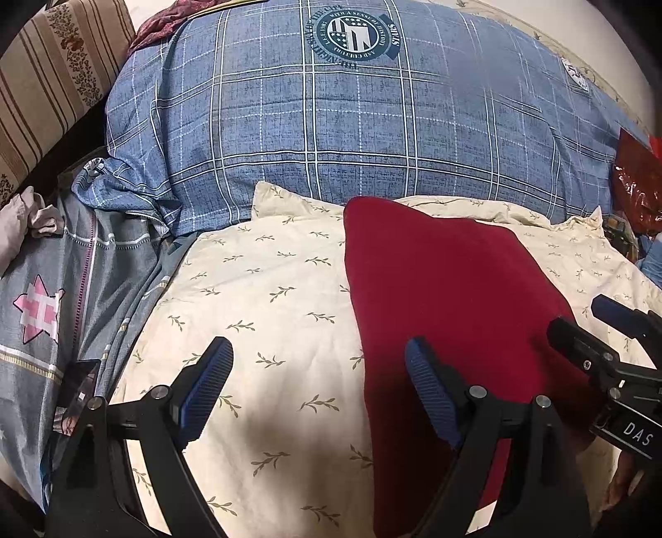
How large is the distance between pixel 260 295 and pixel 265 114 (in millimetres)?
284

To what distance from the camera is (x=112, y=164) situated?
32.8 centimetres

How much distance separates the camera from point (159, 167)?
1.126 ft

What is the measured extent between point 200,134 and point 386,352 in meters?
0.412

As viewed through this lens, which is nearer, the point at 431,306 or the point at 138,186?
the point at 431,306

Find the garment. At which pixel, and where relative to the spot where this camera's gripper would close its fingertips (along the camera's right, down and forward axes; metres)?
(447, 298), offset (0.081, -0.017, 0.016)

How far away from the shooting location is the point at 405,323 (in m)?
0.142

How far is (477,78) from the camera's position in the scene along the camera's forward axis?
27.5 cm

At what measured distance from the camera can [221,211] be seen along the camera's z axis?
0.399 metres

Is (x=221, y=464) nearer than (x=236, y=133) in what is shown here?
Yes

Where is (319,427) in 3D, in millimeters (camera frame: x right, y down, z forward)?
(0, 98, 139)

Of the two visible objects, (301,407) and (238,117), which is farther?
(238,117)

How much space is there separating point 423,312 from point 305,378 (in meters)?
0.090

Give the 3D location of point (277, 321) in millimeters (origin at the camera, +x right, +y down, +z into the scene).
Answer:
(-36, 43, 212)

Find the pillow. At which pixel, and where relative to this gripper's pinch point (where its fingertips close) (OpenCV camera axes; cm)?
[257,315], offset (-5.5, 0.4, 9.0)

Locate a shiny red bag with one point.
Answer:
(637, 186)

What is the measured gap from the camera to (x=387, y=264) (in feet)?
0.573

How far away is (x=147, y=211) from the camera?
33.9 cm

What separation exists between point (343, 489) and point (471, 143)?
1.494 feet

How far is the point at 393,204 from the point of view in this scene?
22.5 centimetres

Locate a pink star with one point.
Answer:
[37,311]
